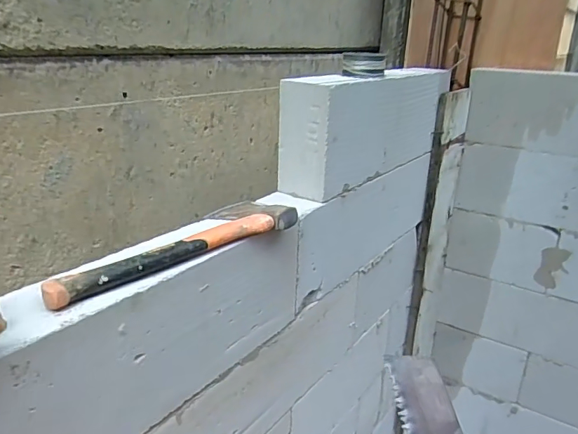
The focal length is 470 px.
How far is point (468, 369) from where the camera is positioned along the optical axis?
158.9cm

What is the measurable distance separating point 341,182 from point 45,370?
1.795 feet

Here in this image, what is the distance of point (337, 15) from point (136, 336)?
0.95 metres

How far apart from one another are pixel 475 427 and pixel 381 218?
3.416 feet

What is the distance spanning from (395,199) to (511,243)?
0.52m

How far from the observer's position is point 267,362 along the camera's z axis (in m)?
0.79

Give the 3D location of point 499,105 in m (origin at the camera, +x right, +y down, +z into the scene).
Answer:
(0.584, -0.308, 1.284)

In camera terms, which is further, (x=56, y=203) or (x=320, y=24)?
(x=320, y=24)

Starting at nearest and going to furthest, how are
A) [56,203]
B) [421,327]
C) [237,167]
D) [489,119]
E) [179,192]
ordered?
[56,203] < [179,192] < [237,167] < [489,119] < [421,327]

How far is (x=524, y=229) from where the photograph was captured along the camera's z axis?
1.33 metres

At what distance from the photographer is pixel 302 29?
1.10m

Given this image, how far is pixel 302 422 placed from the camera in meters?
0.96

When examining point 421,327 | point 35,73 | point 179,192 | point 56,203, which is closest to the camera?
point 35,73

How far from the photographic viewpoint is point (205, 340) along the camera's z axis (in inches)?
25.28

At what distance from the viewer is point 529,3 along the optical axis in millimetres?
1211

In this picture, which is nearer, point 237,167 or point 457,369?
point 237,167

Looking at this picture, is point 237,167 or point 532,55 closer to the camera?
point 237,167

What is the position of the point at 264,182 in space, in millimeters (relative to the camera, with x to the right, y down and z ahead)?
(-57, -81, 1116)

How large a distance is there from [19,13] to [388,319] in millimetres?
1038

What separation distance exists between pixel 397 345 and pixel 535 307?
0.43 m

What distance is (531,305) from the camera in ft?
4.57

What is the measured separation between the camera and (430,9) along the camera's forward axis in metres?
1.21

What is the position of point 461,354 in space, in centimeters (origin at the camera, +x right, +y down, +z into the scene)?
(58.8, 47.0, 158.5)
